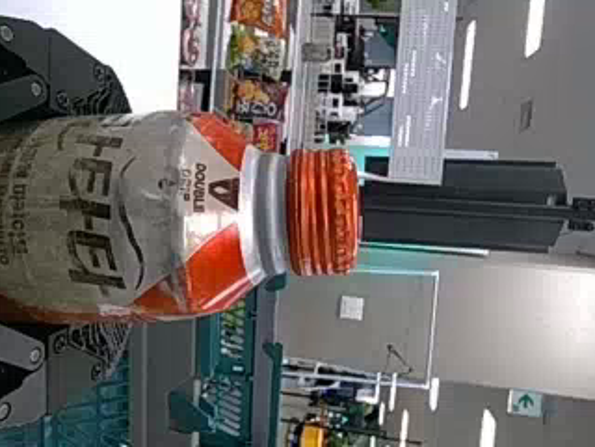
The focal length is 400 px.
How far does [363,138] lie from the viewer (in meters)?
9.105

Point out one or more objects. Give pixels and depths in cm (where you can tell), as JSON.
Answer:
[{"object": "orange-capped bottle", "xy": [157, 215]}, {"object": "teal basket", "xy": [250, 392], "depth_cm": 58.2}]

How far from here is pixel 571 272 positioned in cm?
213.2

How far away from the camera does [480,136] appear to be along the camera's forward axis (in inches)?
199.14

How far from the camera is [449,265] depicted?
2.216 m

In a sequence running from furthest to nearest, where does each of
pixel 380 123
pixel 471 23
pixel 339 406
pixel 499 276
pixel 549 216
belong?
pixel 380 123, pixel 339 406, pixel 471 23, pixel 499 276, pixel 549 216

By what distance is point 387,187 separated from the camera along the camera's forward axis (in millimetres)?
1520

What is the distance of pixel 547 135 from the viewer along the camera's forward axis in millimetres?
3473

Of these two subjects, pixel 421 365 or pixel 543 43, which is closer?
pixel 421 365

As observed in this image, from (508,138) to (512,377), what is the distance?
111.82 inches

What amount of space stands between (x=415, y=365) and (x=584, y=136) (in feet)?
6.940

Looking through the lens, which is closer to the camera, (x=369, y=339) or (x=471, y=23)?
(x=369, y=339)

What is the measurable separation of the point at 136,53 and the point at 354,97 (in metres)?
8.893

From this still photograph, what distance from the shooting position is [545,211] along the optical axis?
1411 millimetres

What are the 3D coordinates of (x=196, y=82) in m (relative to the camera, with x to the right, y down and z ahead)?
(-0.445, -0.615, 1.740)

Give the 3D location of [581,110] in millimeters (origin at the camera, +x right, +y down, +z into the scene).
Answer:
(2113, -841, 3055)

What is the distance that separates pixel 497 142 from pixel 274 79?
3.761 metres

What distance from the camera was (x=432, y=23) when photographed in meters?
1.455
